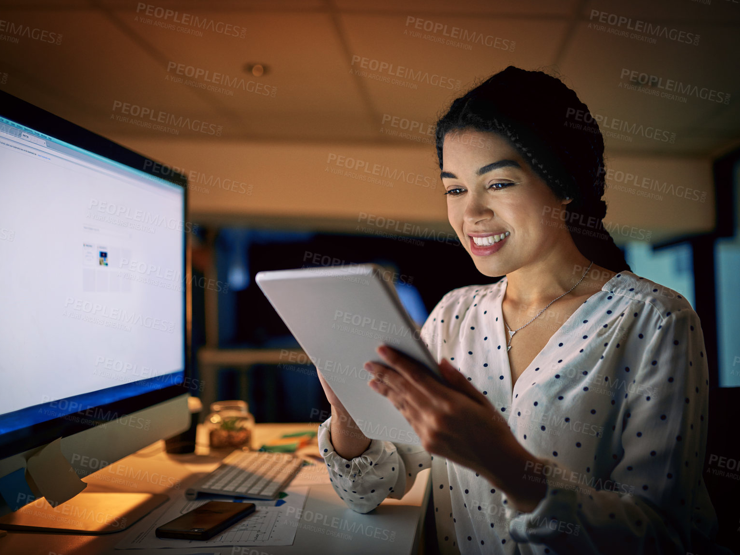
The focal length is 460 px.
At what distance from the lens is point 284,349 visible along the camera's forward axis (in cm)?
361

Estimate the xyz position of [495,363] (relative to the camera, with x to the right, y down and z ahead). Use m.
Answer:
(0.29, 0.20, 1.06)

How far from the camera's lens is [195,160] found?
3.73 m

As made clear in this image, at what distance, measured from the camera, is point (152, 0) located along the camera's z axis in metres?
1.91

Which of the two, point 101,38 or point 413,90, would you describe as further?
point 413,90

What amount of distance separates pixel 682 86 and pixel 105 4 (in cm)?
295

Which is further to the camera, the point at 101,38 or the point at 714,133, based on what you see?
the point at 714,133

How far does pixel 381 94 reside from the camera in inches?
110

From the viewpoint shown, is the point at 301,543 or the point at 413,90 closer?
the point at 301,543

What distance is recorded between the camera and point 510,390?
1006mm

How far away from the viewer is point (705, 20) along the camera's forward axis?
2021mm

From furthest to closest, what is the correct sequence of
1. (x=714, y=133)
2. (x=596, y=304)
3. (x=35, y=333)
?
(x=714, y=133)
(x=596, y=304)
(x=35, y=333)

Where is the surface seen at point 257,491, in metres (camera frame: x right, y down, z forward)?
(-0.23, 0.44, 0.94)

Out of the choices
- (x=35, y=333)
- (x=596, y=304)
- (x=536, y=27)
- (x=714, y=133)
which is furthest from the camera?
(x=714, y=133)

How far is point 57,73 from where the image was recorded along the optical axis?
8.31 feet

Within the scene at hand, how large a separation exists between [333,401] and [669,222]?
153 inches

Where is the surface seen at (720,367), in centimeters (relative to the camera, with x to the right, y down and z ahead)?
(280, 72, 378)

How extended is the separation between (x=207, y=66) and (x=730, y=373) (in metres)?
4.39

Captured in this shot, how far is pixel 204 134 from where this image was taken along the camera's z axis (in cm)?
363

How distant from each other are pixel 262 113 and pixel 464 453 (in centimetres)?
296

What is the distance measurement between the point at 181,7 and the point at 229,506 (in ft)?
6.54

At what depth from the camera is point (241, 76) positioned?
2.60 meters

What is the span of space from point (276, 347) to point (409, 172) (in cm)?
175
